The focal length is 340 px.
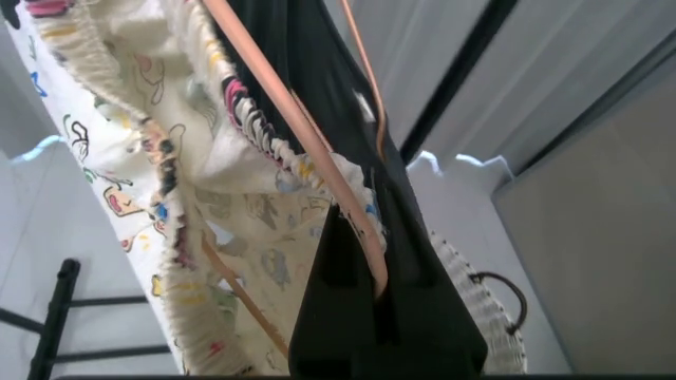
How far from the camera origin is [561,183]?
127.0 cm

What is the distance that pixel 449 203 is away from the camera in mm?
1462

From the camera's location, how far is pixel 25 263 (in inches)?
39.37

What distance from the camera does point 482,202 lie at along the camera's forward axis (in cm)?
151.2

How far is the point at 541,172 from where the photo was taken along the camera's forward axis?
135.0cm

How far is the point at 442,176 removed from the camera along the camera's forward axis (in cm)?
151.7

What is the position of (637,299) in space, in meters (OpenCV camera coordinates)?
(0.919, 0.332, 1.016)

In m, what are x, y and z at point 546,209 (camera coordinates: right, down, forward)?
(0.828, 0.076, 1.319)

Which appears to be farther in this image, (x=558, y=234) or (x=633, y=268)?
(x=558, y=234)

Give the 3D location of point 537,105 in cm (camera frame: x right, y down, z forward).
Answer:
(78.2, -33.0, 130.3)

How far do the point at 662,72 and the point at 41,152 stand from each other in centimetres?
202.2

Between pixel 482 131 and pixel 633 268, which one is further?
pixel 482 131

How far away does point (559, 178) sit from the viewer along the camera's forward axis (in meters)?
1.28

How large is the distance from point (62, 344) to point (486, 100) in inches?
59.29

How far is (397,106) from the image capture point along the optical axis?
1.20 m

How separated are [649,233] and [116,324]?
1.58m

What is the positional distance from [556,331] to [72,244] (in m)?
1.69

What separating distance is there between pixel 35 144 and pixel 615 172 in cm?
195.4

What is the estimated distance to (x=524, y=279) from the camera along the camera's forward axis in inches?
53.22

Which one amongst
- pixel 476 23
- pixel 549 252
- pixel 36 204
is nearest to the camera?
pixel 476 23

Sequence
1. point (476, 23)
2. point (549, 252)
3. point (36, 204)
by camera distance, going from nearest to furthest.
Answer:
point (476, 23)
point (36, 204)
point (549, 252)

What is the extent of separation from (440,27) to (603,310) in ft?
3.43
